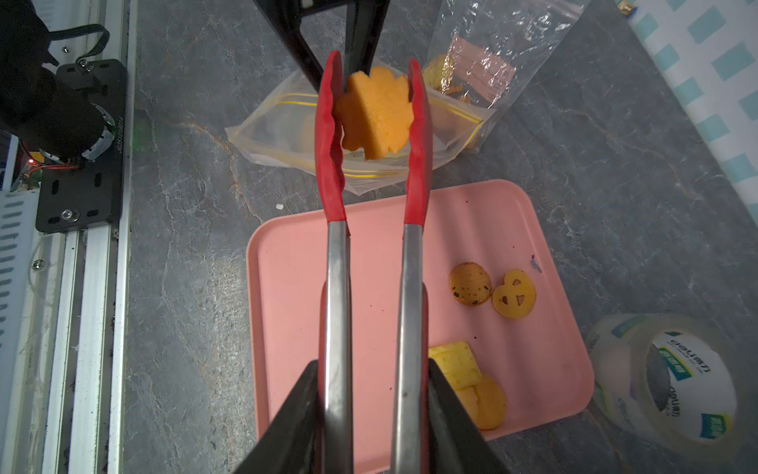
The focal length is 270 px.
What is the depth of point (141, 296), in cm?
25.7
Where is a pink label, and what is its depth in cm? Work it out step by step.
Location: (483, 70)
Edge pixels: (449, 48), (505, 88)
Size in pixels = sqrt((505 - 449)^2 + (88 - 48)^2) = 69 px
Real size: about 8.0 cm
Depth = focal length * real size / size in pixels = 270 * 8.0 / 69 = 31.3 cm
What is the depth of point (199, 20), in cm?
36.0
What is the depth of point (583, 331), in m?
0.272
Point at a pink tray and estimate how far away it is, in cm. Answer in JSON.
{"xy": [483, 224], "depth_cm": 29.6}
